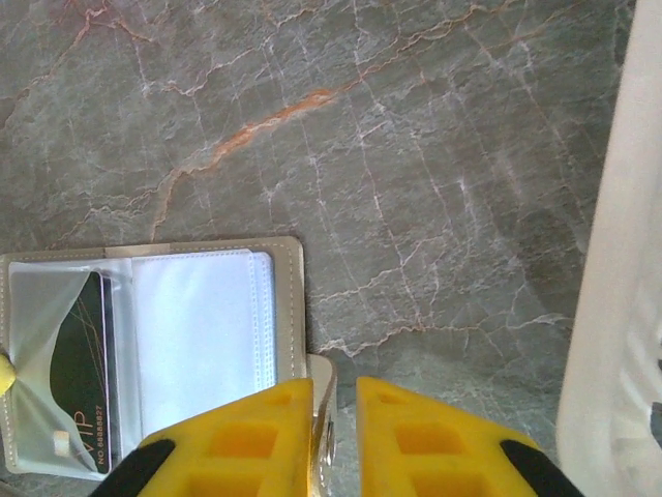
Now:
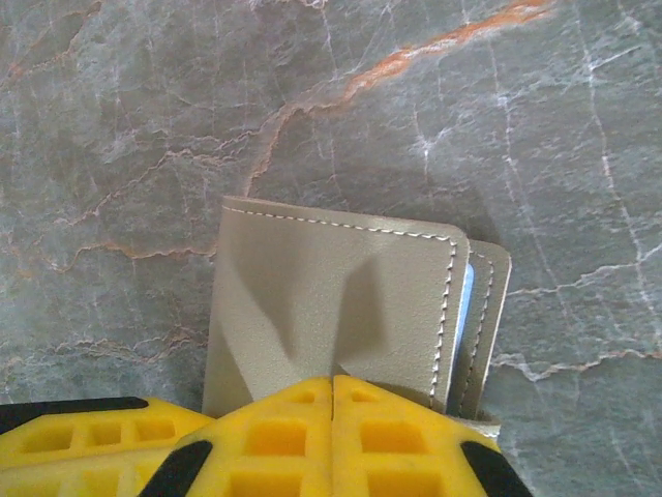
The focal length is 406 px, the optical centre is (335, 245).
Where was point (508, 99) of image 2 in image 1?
[316, 159]
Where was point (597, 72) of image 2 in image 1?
[365, 139]
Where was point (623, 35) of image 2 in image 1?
[376, 115]
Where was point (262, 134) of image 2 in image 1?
[159, 191]
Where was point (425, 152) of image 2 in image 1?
[269, 199]
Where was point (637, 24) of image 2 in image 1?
[383, 107]
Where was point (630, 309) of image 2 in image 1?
[400, 298]
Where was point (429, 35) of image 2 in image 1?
[264, 115]
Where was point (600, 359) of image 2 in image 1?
[388, 336]
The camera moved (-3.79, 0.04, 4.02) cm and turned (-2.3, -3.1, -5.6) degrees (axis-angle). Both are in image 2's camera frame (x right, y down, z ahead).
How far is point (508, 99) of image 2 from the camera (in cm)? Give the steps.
In image 1: (316, 159)
Lens distortion: small
Without the rotation = (316, 159) rotated by (2.3, 3.1, 5.6) degrees = (347, 142)
Disparity in x = 347 − 508 = -161 px
Pixels from centre = 347 − 335 = 12 px
Depth = (focal length × move right − pixels from centre × move ahead) ÷ disparity = (406 × (-3.79) − 12 × 4.02) ÷ (-161) = (-1538.74 − 48.24) ÷ (-161) = -1586.98 ÷ (-161) = 9.9 cm
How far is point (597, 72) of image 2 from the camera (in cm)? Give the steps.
In image 1: (365, 139)
Lens distortion: small
Without the rotation = (365, 139) rotated by (2.3, 3.1, 5.6) degrees = (399, 125)
Disparity in x = 399 − 597 = -198 px
Pixels from centre = 399 − 335 = 64 px
Depth = (focal length × move right − pixels from centre × move ahead) ÷ disparity = (406 × (-3.79) − 64 × 4.02) ÷ (-198) = (-1538.74 − 257.28) ÷ (-198) = -1796.02 ÷ (-198) = 9.1 cm
